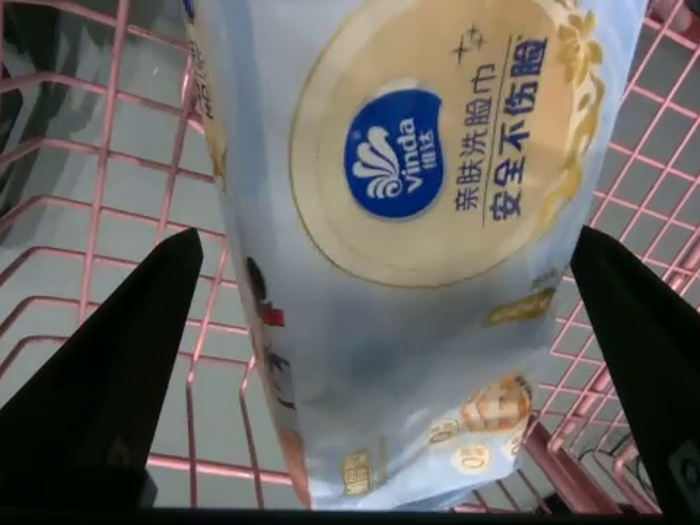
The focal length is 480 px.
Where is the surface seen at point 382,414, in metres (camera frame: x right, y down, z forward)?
(0.008, 0.036, 0.112)

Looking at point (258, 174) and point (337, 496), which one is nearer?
point (258, 174)

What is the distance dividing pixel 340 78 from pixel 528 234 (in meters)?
0.049

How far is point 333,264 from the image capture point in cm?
9.0

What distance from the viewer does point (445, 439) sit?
0.121m

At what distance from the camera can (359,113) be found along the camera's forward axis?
7.6 cm

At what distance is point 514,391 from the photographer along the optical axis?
0.390 feet

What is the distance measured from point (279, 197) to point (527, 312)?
61mm

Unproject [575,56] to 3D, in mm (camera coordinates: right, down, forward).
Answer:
(38, -35, 80)

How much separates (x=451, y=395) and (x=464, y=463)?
0.025 meters

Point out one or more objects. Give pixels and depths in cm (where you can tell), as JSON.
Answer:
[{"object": "pale blue tissue pack", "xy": [433, 219], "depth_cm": 8.9}, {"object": "pink wire cart", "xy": [69, 277]}]

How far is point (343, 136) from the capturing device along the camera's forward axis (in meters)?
0.078

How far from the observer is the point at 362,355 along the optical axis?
0.339ft

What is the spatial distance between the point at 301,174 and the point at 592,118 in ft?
0.181

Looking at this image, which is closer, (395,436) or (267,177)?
(267,177)

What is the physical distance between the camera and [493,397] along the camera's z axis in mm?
118

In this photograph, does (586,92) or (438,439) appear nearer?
(586,92)

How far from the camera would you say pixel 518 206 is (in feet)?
0.302
